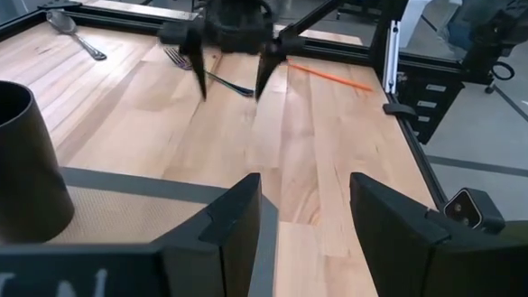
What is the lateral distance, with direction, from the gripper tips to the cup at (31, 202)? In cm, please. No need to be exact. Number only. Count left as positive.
22
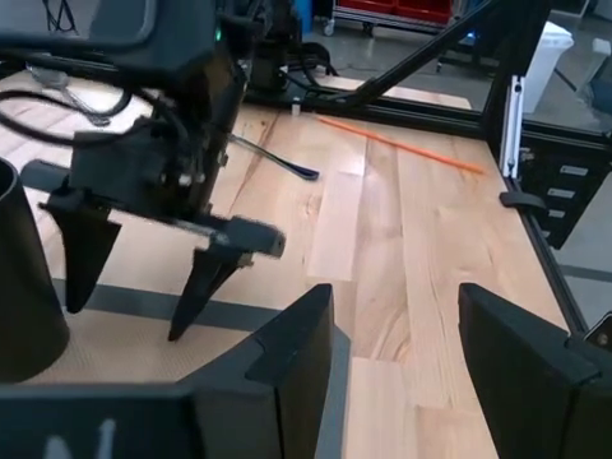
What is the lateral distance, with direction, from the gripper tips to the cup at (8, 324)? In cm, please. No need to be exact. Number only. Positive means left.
22
